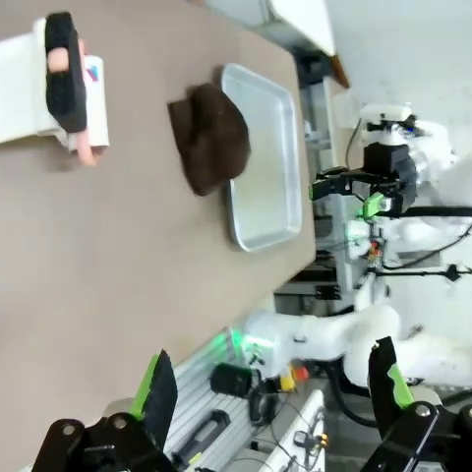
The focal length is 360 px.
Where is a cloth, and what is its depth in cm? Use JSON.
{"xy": [210, 138], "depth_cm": 52.8}
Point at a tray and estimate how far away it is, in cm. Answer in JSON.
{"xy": [266, 168], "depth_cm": 76.8}
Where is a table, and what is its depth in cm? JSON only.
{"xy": [16, 256], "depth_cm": 31.2}
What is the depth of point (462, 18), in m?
2.424
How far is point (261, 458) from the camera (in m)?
0.881
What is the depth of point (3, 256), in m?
0.299
